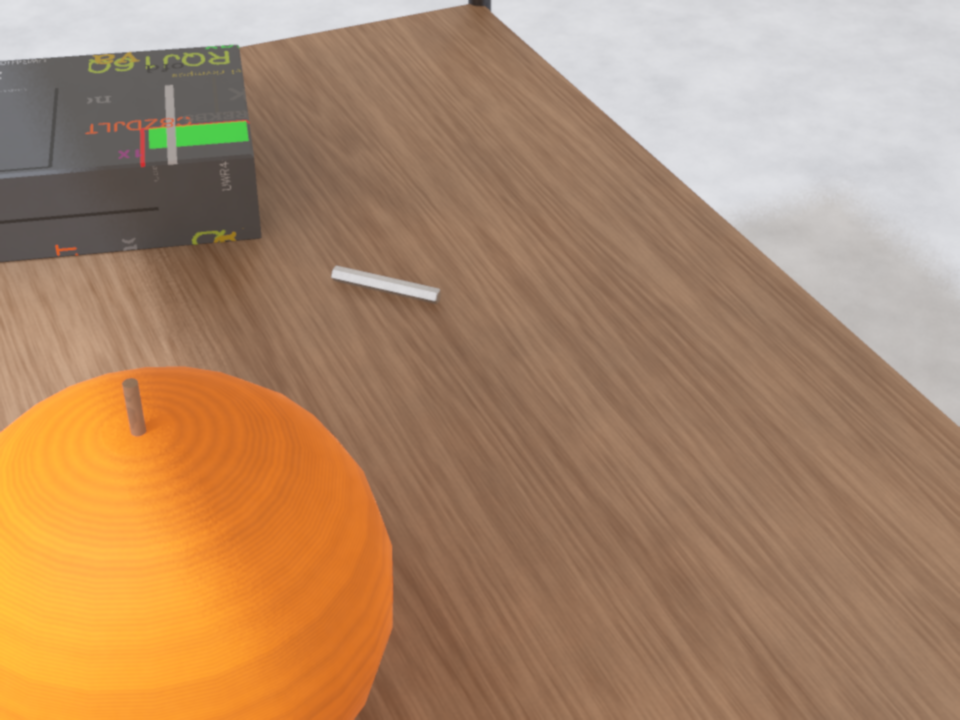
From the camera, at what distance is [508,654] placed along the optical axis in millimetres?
296

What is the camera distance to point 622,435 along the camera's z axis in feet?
1.15

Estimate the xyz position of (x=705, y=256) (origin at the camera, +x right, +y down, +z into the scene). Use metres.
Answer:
(0.065, -0.030, 0.414)

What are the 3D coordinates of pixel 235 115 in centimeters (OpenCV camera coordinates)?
(-7.1, -7.1, 41.7)

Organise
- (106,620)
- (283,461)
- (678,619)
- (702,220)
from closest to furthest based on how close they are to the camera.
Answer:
(106,620), (283,461), (678,619), (702,220)

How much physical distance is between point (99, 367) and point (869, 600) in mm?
198

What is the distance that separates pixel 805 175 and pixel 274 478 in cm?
82.8

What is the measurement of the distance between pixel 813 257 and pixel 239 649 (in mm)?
754

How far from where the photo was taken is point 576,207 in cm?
43.4

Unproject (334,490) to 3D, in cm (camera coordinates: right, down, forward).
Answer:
(-2.5, 2.2, 24.3)

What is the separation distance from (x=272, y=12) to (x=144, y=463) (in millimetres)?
1028

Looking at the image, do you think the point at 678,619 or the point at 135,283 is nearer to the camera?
the point at 678,619

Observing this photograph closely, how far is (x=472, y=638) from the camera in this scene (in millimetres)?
300

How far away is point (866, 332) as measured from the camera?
2.828 feet

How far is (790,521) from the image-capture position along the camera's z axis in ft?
1.08

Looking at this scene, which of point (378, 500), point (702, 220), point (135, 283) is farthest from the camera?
point (702, 220)

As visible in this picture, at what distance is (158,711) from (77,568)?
2.5cm

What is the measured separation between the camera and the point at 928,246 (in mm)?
937

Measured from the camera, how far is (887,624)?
304 mm

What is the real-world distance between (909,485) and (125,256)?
0.22 m

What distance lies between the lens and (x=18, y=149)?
0.40 meters

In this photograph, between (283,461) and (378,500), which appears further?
(378,500)
